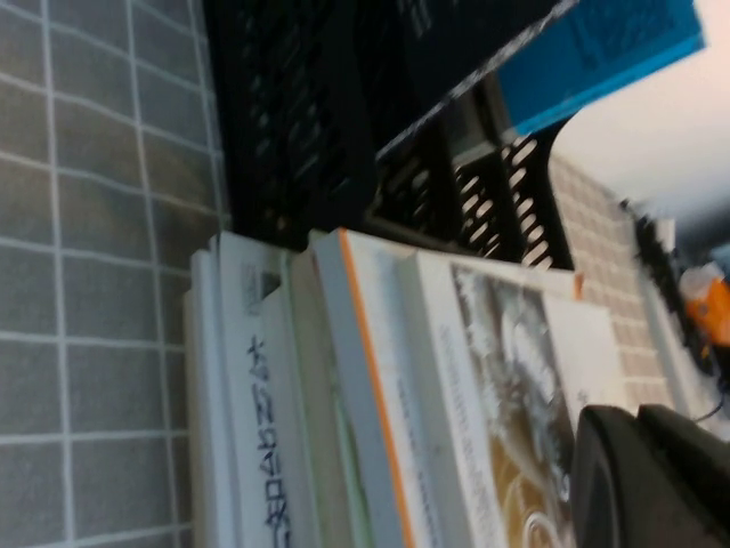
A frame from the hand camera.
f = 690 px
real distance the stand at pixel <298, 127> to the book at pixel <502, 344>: 15.6 cm
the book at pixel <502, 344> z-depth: 36.0 cm
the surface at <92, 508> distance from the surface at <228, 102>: 24.4 cm
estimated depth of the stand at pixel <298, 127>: 36.3 cm
